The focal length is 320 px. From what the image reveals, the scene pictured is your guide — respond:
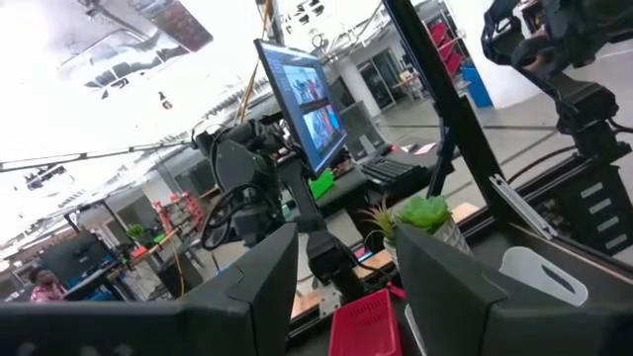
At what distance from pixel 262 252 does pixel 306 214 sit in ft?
2.11

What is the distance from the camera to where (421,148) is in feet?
4.10

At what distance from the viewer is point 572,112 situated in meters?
0.65

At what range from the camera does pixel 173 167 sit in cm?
446.2

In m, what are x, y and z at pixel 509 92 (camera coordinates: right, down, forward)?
(2.358, -1.097, 3.931)

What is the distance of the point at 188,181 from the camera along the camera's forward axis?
4.52 m

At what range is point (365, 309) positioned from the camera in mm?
592

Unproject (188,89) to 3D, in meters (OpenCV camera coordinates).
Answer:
(-1.711, -1.196, 4.165)

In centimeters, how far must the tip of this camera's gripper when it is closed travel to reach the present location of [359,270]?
72.3

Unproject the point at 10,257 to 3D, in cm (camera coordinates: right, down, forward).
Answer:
(-363.4, 90.1, 373.1)

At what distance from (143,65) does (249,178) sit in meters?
3.99

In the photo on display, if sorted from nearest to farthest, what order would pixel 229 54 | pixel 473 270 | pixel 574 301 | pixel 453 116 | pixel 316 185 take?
1. pixel 473 270
2. pixel 574 301
3. pixel 453 116
4. pixel 316 185
5. pixel 229 54

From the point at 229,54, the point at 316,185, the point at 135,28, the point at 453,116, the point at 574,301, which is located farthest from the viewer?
the point at 229,54

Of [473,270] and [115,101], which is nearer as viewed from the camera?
[473,270]

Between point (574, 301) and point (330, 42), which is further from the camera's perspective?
point (330, 42)

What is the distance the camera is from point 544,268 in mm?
414

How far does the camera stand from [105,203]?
13.670ft

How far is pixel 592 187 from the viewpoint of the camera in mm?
651

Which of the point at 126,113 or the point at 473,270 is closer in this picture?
the point at 473,270

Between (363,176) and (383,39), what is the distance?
14.116ft

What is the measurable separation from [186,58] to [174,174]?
156.3 centimetres

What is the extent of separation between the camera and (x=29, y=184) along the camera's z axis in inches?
151.60

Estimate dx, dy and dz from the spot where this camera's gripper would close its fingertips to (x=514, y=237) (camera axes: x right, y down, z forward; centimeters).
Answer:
(36.2, 8.9, 49.5)

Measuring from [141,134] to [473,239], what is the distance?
4750mm

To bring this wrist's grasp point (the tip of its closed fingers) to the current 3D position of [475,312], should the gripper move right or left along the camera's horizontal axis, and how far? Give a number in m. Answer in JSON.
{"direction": "right", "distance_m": 0.020}

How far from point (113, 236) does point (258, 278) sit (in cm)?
493.4

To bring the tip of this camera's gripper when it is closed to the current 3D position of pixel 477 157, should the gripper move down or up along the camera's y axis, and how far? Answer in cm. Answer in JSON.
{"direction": "up", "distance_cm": 6.6}
